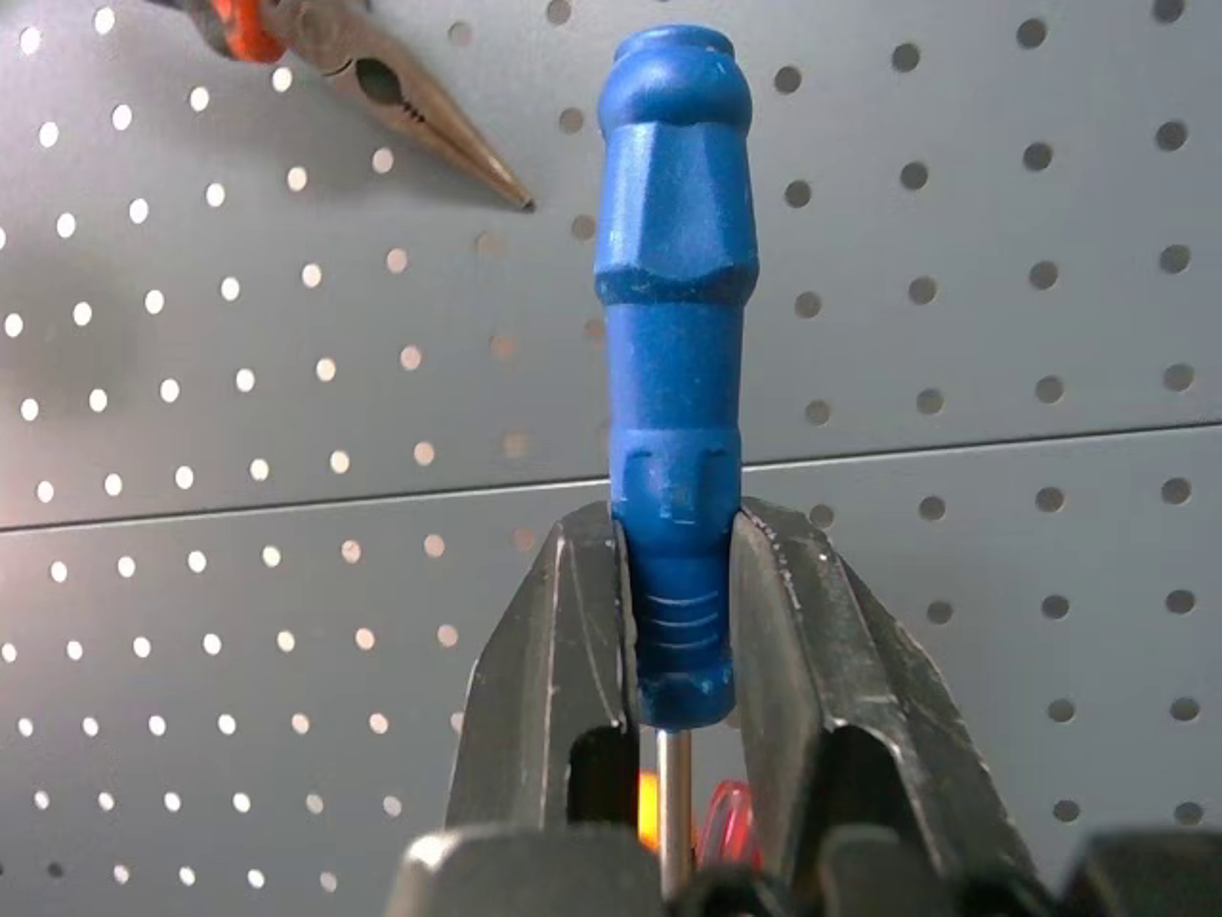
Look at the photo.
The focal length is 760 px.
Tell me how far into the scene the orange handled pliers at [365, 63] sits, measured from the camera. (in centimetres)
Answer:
16.0 centimetres.
